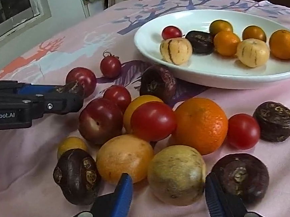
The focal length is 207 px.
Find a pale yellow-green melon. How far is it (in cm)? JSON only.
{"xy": [176, 178], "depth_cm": 11.5}
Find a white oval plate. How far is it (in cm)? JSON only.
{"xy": [235, 76], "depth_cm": 18.1}
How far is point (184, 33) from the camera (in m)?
0.334
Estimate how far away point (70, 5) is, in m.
1.154
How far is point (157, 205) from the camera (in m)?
0.136
